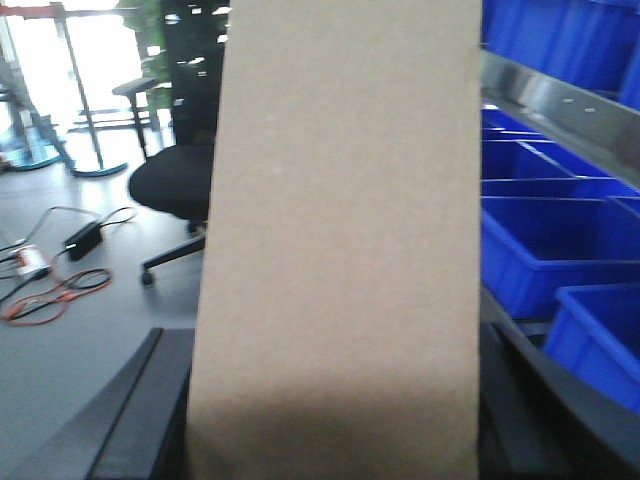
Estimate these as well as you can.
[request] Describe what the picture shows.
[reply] A large, plain tan object fills the middle of the view, with a black office chair and some cables on a grey floor to the left and blue bins to the right.
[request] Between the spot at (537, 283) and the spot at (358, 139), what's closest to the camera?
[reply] The spot at (358, 139), by the look of it.
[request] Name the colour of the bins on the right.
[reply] Bright blue.
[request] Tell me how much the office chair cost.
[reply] I can't tell the chair's price from a photo.
